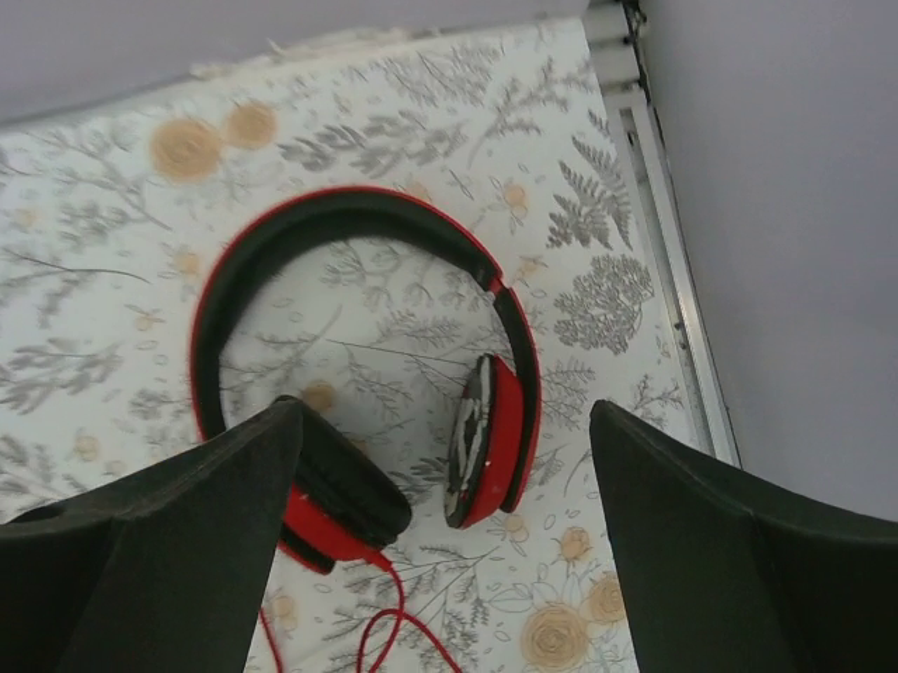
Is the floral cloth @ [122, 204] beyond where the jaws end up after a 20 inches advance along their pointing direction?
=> No.
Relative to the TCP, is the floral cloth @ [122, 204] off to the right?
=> No.
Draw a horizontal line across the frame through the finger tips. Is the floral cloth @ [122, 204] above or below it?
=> Above.
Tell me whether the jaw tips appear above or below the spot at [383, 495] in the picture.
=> Above.
